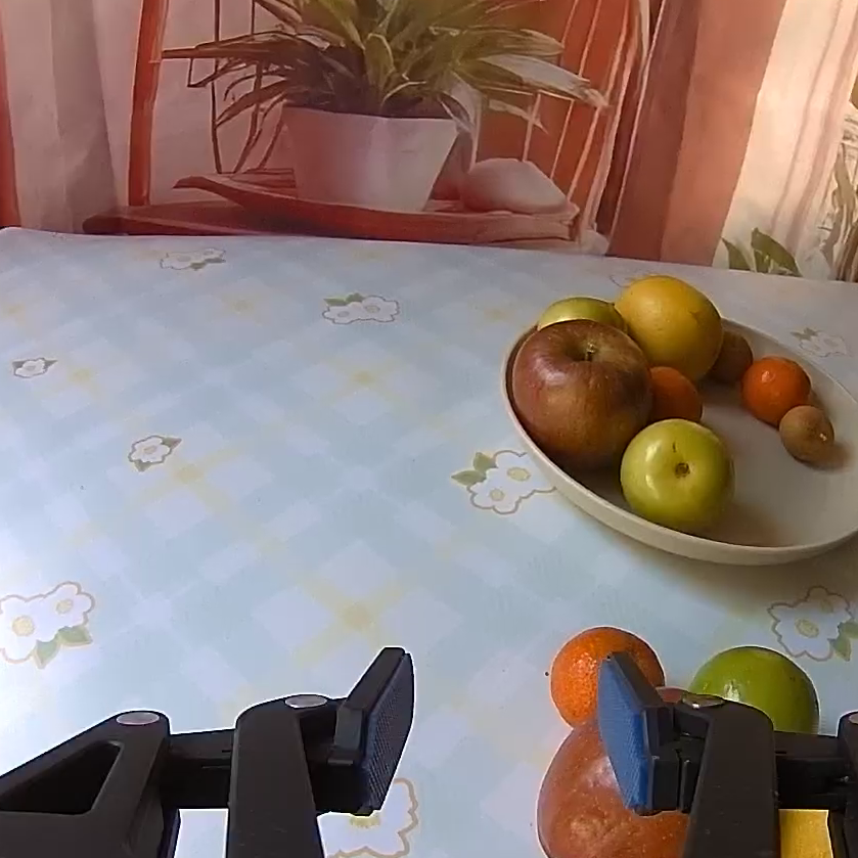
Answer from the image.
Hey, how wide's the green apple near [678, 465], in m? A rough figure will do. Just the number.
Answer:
0.04
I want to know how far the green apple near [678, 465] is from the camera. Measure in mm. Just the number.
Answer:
276
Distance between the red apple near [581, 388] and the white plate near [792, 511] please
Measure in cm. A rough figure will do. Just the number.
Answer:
11
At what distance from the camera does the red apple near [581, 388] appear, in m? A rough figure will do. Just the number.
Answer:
0.29
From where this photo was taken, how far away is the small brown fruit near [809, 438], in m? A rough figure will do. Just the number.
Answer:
0.34
